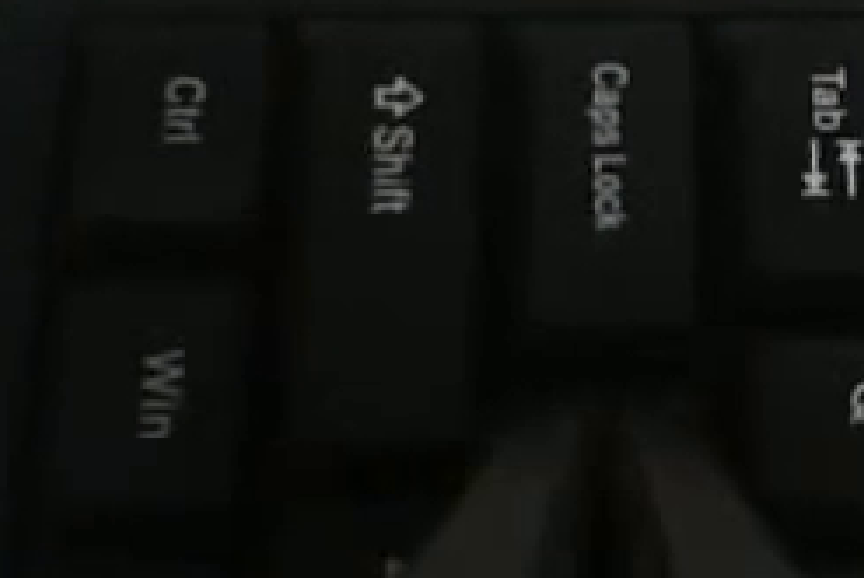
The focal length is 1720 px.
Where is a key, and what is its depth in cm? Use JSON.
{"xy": [386, 229], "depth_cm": 14.6}
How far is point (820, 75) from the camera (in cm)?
15.2
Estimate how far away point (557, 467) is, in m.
0.10
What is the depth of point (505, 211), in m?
0.15
